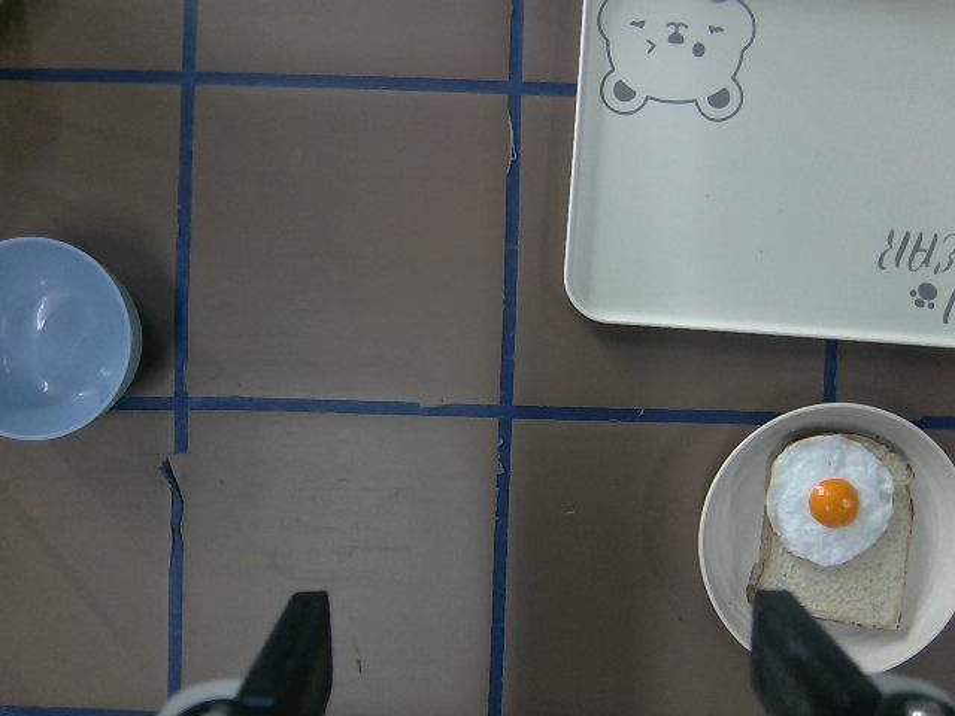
the egg-topped slice at (830, 491) width, estimated: 9 centimetres
line length the plate at (731, 521) to the egg-topped slice at (830, 491): 7 centimetres
